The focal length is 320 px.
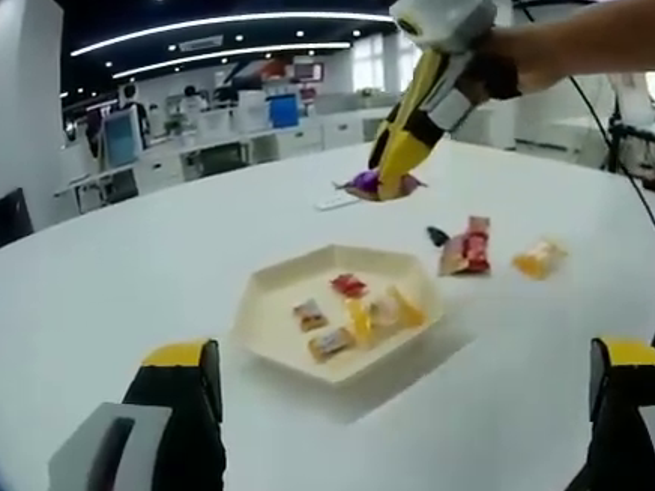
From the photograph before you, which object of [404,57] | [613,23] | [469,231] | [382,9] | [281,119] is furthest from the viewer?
[404,57]

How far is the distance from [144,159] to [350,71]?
5090mm

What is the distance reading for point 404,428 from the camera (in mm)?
206

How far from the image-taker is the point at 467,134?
12.256 ft

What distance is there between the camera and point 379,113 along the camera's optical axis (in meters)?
3.210

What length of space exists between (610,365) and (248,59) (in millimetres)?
7403

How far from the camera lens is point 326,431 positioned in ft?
0.709

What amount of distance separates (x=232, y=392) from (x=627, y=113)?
3.758ft

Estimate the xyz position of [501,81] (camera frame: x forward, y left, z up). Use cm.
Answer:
(20.2, -13.5, 13.2)

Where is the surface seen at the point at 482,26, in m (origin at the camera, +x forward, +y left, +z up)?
(0.192, -0.120, 0.181)

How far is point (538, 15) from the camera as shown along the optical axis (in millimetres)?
3255

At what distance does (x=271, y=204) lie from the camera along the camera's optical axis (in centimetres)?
71.5

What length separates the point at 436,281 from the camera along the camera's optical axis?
0.370 m

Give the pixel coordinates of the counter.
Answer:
(77,287)

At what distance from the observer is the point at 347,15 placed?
4.635 m

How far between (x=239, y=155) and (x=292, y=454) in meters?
3.586

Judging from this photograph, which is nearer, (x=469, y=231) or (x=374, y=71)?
(x=469, y=231)

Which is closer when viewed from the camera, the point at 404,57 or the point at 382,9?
the point at 382,9
